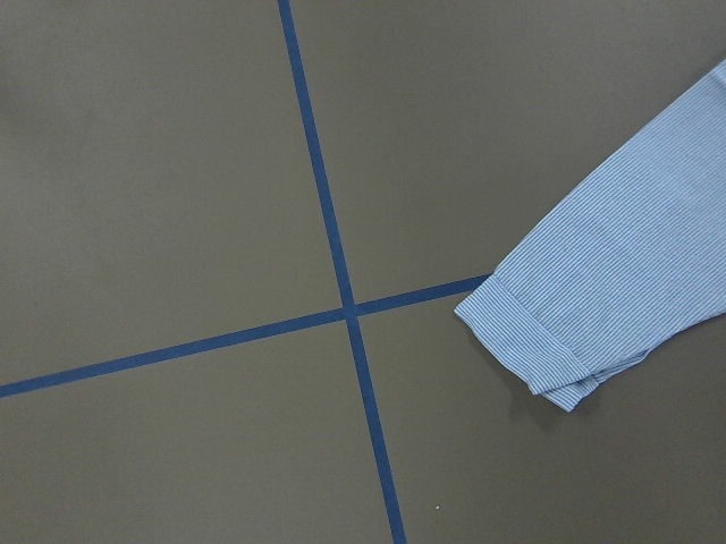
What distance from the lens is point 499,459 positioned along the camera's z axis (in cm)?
40.8

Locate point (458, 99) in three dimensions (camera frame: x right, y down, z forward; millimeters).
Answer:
(80, -149, 446)

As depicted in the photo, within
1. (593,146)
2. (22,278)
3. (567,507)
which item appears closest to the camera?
(567,507)

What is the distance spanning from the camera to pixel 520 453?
1.335 feet

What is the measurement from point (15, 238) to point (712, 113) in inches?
23.62

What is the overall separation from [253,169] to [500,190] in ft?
0.687

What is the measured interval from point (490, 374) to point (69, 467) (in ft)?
1.157

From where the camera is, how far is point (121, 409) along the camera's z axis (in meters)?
0.437

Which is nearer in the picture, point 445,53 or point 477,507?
point 477,507

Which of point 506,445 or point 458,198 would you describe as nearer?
point 506,445

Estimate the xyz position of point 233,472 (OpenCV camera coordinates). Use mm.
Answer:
(-105, 158, 423)

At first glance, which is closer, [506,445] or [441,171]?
[506,445]

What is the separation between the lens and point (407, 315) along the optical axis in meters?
0.427

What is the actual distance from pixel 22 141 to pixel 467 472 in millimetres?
481

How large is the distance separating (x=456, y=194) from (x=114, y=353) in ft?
1.038

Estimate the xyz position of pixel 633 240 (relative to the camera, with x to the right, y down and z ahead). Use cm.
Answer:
(21.4, -2.7, 41.9)

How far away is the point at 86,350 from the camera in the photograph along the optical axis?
447 millimetres

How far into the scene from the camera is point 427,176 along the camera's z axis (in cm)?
44.0

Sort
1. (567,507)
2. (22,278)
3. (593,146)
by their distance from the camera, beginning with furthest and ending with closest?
(22,278) → (593,146) → (567,507)

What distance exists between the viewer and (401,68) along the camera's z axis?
17.87 inches

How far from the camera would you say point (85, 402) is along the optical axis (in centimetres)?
44.0

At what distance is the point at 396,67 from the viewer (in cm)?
45.4

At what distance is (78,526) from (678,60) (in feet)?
2.045
